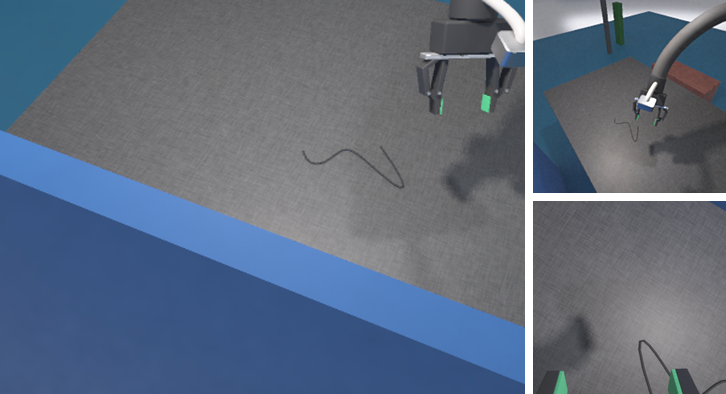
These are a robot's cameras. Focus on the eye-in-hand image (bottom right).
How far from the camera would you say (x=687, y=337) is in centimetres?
32.4

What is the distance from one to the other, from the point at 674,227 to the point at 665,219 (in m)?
0.018

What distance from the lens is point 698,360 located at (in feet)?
1.064

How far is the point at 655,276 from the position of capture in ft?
1.060

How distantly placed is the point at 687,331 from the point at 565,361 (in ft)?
0.617

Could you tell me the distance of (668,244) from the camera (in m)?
0.328

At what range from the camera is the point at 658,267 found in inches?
12.77

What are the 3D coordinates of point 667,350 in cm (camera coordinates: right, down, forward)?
(5.7, 8.1, 31.9)

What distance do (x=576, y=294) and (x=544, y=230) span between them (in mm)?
106

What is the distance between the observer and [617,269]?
31.6cm

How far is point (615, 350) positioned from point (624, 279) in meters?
0.107

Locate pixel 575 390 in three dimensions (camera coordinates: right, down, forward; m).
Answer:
(-0.078, 0.135, 0.300)

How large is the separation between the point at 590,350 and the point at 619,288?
10.1cm

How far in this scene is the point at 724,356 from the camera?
12.98 inches

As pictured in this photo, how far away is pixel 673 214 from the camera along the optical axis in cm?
33.1

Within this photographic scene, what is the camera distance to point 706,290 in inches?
13.05

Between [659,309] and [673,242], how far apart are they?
107 millimetres

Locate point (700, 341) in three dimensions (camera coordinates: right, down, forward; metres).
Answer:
(0.110, 0.067, 0.326)
